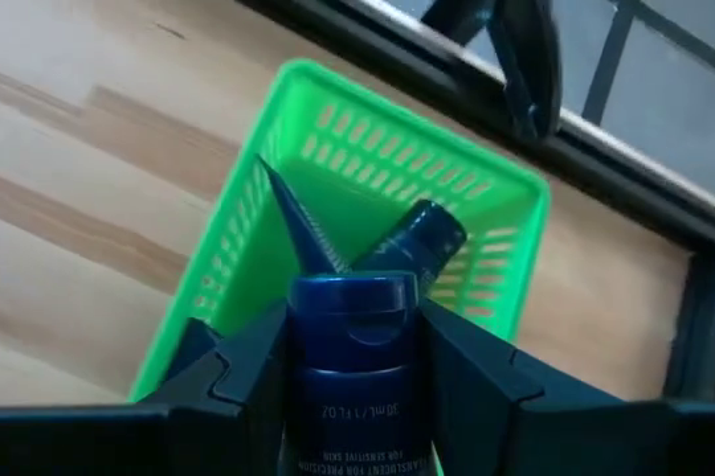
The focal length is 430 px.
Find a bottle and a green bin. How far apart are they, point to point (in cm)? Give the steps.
Bottle: at (419, 245), depth ≈ 17.2 cm
Green bin: at (363, 158), depth ≈ 18.2 cm
Offset across the image ≈ 4.3 cm
Depth offset = 18.2 - 17.2 = 1.0 cm
Distance = √(offset across the image² + depth offset²) = √(4.3² + 1.0²) = 4.4 cm
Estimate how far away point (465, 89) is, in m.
0.212
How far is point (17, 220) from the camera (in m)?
0.172
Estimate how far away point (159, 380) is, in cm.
12.4
